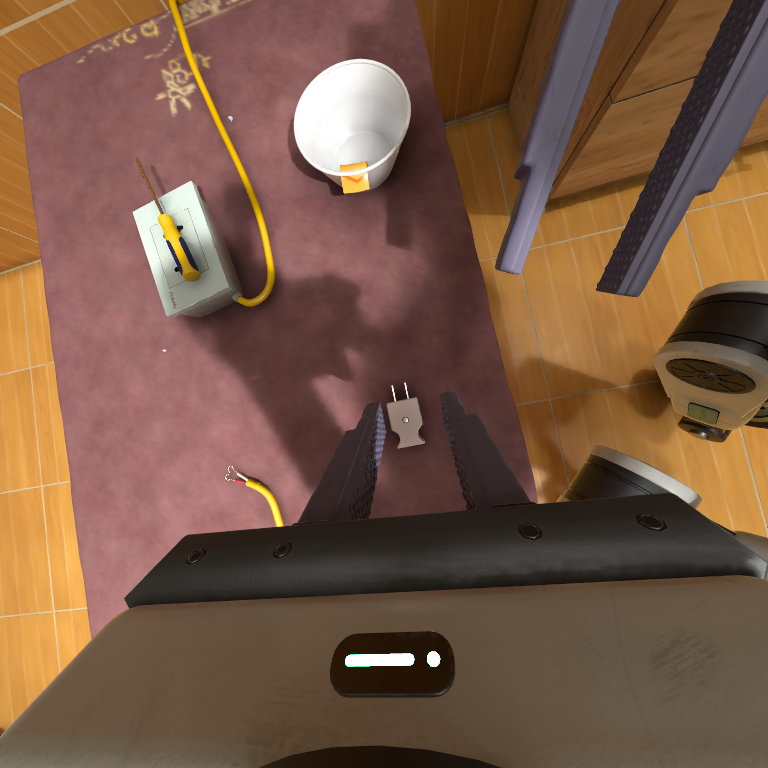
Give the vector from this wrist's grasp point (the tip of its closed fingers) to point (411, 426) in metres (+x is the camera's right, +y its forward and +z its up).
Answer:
(0.005, 0.061, -0.019)

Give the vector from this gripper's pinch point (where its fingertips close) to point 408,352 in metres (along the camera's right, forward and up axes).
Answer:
(0.004, 0.079, 0.052)

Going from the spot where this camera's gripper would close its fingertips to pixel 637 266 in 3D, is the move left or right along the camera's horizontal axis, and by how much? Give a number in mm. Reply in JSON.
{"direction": "right", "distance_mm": 97}

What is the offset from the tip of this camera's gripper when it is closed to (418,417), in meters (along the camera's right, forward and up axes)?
(0.012, 0.060, -0.011)

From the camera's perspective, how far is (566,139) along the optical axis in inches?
4.79

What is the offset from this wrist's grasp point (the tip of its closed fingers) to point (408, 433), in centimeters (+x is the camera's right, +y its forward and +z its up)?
(0.2, 6.1, -2.6)

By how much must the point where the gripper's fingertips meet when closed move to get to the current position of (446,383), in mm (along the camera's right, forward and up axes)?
(41, 73, 21)

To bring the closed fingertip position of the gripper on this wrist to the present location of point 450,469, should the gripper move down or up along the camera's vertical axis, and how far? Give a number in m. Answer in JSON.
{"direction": "down", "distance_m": 0.062}

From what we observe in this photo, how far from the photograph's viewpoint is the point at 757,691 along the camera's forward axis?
0.03 m

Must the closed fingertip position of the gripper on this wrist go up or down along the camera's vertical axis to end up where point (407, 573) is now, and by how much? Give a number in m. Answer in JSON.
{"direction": "down", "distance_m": 0.018}

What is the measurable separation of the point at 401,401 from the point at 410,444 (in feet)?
0.13

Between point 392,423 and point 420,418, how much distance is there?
0.088 feet

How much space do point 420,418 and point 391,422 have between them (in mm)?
28

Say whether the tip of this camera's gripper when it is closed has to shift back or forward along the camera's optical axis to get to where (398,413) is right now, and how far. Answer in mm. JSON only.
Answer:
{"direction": "forward", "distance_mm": 63}

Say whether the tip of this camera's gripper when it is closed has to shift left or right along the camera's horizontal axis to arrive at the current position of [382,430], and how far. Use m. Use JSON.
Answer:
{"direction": "left", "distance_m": 0.022}

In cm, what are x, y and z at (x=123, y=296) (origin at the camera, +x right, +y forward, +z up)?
(-30.6, 33.5, 10.3)

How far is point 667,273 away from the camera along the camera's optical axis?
720 mm

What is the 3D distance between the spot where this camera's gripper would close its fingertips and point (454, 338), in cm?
11.0

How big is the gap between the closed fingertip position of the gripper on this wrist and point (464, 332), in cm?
11.7

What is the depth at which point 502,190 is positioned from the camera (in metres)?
0.79
